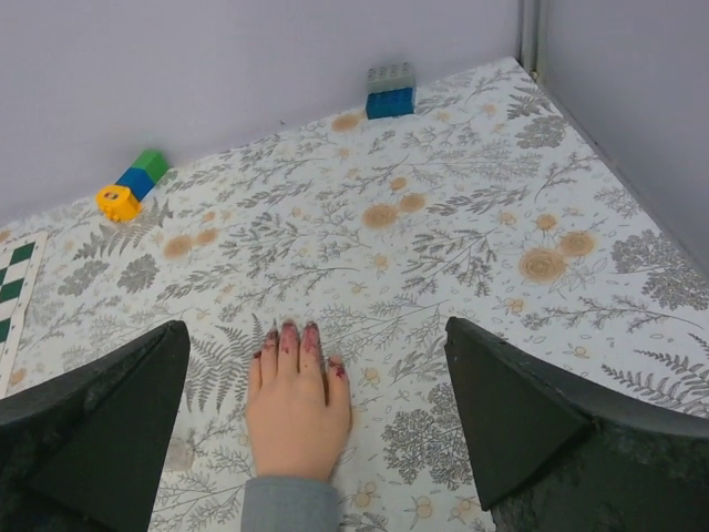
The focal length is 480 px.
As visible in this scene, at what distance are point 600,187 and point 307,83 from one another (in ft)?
1.317

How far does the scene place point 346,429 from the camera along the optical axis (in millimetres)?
391

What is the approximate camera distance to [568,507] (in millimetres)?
78

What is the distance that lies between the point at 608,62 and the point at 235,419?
529 mm

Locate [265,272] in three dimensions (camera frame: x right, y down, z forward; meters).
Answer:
(-0.102, 0.007, 0.539)

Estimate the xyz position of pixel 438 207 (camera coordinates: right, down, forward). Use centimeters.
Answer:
(9.1, -6.4, 54.2)

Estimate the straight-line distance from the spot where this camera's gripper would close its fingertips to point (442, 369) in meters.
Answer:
0.295

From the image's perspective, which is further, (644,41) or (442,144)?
(442,144)

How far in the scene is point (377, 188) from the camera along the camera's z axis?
584 mm

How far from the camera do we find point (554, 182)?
52.7 centimetres

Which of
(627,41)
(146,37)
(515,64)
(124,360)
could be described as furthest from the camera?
(515,64)

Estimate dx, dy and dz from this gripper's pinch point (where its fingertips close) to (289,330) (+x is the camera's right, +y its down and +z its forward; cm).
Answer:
(-5.0, 4.2, 30.7)

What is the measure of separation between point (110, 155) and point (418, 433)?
1.983 ft

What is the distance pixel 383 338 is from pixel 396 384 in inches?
1.86

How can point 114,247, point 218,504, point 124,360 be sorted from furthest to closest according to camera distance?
1. point 114,247
2. point 218,504
3. point 124,360

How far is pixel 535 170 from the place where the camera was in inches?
21.43

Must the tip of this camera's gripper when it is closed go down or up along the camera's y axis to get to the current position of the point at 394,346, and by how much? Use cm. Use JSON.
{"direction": "down", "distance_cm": 5.4}

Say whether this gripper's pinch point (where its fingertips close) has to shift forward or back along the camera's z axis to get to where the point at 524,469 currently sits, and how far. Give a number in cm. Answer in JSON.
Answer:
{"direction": "back", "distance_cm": 5.5}

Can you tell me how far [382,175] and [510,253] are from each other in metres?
0.191

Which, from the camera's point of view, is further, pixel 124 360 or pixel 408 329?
pixel 408 329

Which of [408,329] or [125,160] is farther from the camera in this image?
[125,160]

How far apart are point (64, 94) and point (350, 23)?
15.63 inches

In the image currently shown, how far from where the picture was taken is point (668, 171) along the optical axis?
18.78 inches

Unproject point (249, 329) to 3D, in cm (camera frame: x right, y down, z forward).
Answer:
(-11.0, 6.7, 49.4)

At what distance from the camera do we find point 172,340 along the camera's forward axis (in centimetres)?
12.7

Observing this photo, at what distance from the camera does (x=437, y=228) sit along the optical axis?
1.714 ft

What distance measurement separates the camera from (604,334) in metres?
0.411
